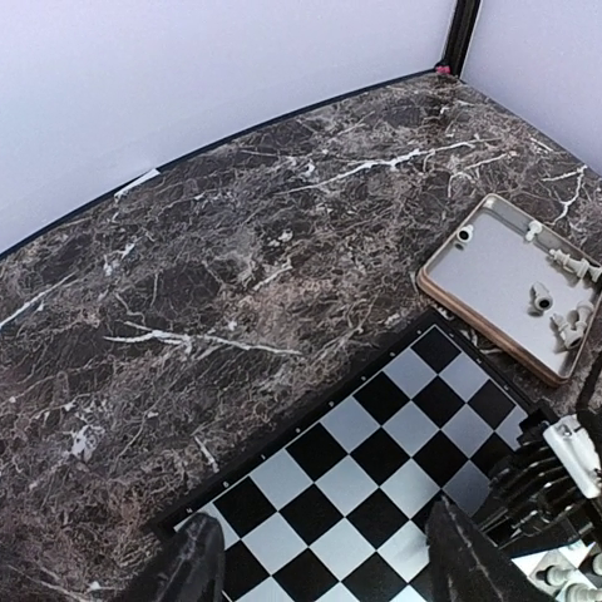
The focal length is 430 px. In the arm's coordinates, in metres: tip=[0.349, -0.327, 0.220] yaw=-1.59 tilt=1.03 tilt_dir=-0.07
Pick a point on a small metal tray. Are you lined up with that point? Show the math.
Small metal tray: at (482, 279)
Where the gripper would land if it went straight down: (303, 553)
Gap right in the image ≈ 0.173 m
Gap up in the image ≈ 0.236 m
Image right, in the arm's axes = (cos(yaw), sin(yaw)) = (cos(-1.59), sin(-1.59)) = (-0.019, -1.000)
Image up, in the arm's axes = (-sin(yaw), cos(yaw)) = (1.000, -0.019)
Move = gap right × image right + gap up × image up = 0.173 × (-0.019, -1.000) + 0.236 × (1.000, -0.019) = (0.233, -0.177) m
Target = tip + move = (0.349, -0.327) + (0.233, -0.177) = (0.582, -0.504) m
Distance to move = √(0.233² + (-0.177)²) = 0.293 m
Lined up (within 0.02 m)? 0.293 ≥ 0.02, so no
